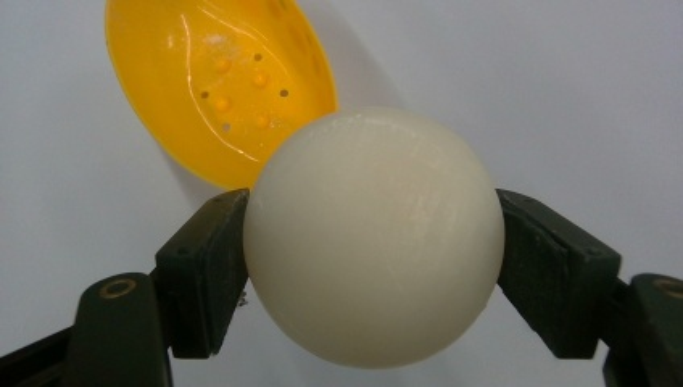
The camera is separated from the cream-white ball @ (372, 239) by 7.9 cm.
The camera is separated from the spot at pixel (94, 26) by 20.9 cm.
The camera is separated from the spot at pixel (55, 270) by 17.9 cm.
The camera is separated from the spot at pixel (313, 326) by 8.3 cm.
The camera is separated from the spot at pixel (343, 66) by 19.2 cm.
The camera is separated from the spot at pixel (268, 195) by 8.6 cm.
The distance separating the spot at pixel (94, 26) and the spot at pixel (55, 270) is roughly 14.3 cm.
